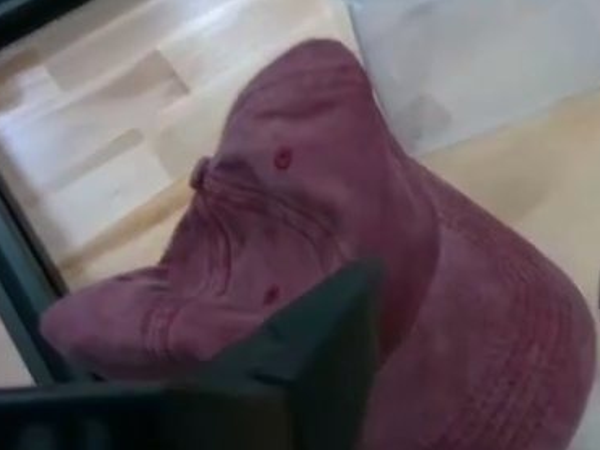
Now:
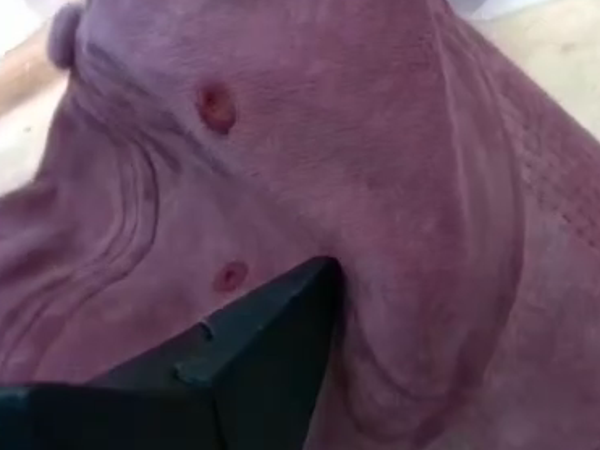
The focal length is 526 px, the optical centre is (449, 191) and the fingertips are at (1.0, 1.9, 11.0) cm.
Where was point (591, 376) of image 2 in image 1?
[487, 311]
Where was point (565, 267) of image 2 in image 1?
[466, 257]
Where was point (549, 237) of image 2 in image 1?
[455, 241]
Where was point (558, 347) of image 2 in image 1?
[465, 294]
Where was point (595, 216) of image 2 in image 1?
[485, 237]
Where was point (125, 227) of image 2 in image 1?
[209, 283]
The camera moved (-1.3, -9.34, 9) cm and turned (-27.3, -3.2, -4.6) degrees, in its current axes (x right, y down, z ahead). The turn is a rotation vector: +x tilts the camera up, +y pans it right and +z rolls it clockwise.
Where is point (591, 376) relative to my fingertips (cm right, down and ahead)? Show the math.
Same point in image 1: (487, 311)
Lens distortion: small
Corrected for the turn = (487, 311) rotated by (27.3, 3.2, 4.6) degrees = (518, 60)
Shift in y = 60 - 376 = -316 px
Pixels from centre = 60 - 191 = -131 px
Depth = (focal length * move down - pixels from centre * move ahead) / shift = (526 * (-9.34) - (-131) * 9) / (-316) = (-4912.84 - (-1179)) / (-316) = -3733.84 / (-316) = 11.8 cm
Right of the camera = (x - centre x) * depth / focal length = (591 - 449) * 11.8 / 526 = 3.2 cm
Down from the camera = (y - centre y) * depth / focal length = (376 - 191) * 11.8 / 526 = 4.2 cm
Offset = (right, down, depth) - fingertips = (3.2, 4.2, 11.8) - (1.0, 1.9, 11.0) = (2.2, 2.3, 0.8) cm
Between the fingers? no
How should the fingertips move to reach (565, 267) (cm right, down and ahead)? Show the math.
Same point in image 1: (466, 257)
Lens distortion: small
Corrected for the turn = (466, 257) rotated by (27.3, 3.2, 4.6) degrees = (503, 1)
Shift in y = 1 - 267 = -266 px
Pixels from centre = 1 - 191 = -190 px
Depth = (focal length * move down - pixels from centre * move ahead) / shift = (526 * (-9.34) - (-190) * 9) / (-266) = (-4912.84 - (-1710)) / (-266) = -3202.84 / (-266) = 12.0 cm
Right of the camera = (x - centre x) * depth / focal length = (565 - 449) * 12.0 / 526 = 2.6 cm
Down from the camera = (y - centre y) * depth / focal length = (267 - 191) * 12.0 / 526 = 1.7 cm
Offset = (right, down, depth) - fingertips = (2.6, 1.7, 12.0) - (1.0, 1.9, 11.0) = (1.6, -0.2, 1.0) cm
Between the fingers? maybe
